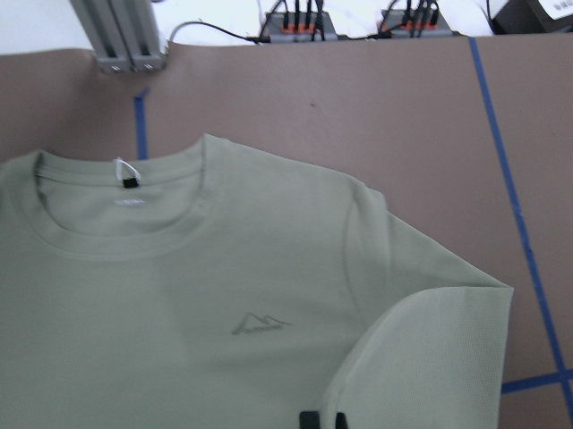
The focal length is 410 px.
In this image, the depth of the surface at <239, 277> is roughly 405 mm.
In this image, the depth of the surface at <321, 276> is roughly 414 mm.
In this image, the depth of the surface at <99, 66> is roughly 437 mm.
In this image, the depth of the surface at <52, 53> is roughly 434 mm.
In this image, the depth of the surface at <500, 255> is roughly 451 mm.
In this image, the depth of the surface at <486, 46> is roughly 518 mm.
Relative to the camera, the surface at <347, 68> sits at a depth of 482 mm.
